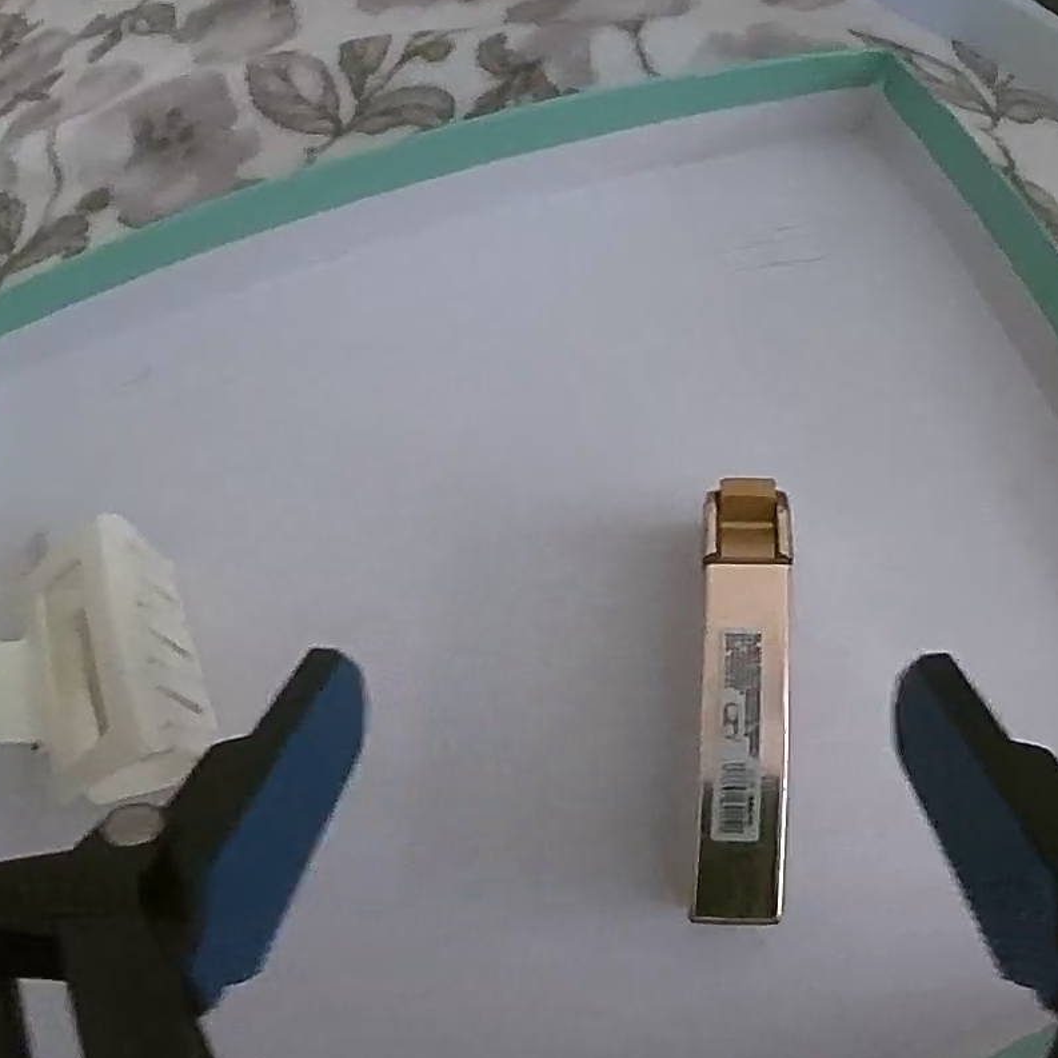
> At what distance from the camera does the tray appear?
7.4 inches.
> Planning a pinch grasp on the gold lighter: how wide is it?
Just about 0.6 inches.
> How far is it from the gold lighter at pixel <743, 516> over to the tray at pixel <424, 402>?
~3.2 inches
